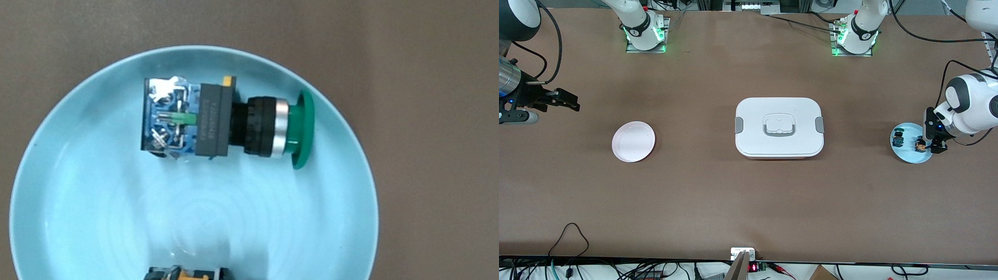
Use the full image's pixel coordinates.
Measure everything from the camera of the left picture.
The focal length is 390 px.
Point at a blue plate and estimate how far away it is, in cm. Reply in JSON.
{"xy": [63, 277], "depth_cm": 20.9}
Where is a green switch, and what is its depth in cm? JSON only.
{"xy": [224, 122], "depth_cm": 17.6}
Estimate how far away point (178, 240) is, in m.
0.214
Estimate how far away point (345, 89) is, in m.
0.209
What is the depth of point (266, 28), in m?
0.200
